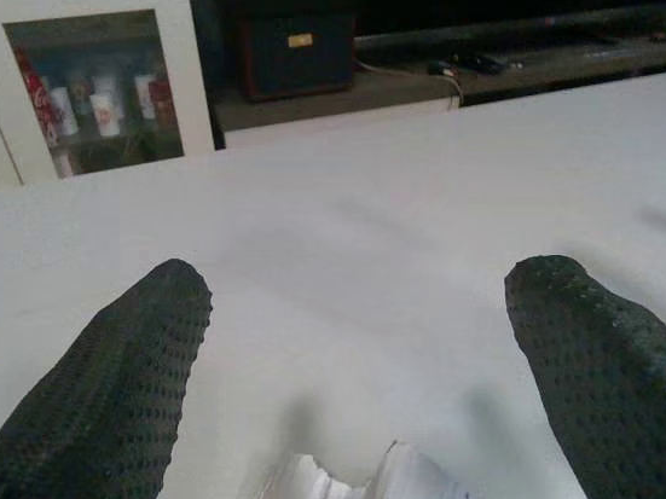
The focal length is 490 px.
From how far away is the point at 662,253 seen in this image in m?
0.29

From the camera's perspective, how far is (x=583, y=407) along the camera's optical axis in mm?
77

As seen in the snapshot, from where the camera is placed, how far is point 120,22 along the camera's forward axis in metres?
0.81

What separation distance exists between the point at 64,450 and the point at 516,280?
8.1cm

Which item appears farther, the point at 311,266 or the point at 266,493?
the point at 311,266

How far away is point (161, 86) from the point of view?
88.8 centimetres

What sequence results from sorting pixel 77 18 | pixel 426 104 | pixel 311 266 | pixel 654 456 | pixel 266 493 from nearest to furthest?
pixel 654 456, pixel 266 493, pixel 311 266, pixel 77 18, pixel 426 104

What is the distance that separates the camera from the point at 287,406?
0.20 meters

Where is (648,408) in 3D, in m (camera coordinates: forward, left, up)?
(0.062, -0.039, -0.020)

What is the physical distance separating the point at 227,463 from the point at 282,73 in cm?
86.3

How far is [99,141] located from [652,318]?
0.97 m

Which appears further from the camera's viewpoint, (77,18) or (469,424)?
(77,18)

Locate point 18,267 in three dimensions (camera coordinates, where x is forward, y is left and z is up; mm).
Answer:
(302, 198, -11)

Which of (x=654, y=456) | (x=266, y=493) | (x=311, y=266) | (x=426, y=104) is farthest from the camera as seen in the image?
(x=426, y=104)

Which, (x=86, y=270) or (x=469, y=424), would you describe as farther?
(x=86, y=270)

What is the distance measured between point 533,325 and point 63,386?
0.255 feet

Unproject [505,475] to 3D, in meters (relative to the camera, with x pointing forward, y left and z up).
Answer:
(0.172, -0.060, -0.079)

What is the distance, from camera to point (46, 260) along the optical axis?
0.31 m

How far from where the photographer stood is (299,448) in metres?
0.18

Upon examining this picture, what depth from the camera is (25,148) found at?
82.7cm

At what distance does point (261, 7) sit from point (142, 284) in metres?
0.90

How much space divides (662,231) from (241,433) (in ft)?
0.91

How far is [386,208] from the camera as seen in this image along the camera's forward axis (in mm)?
348
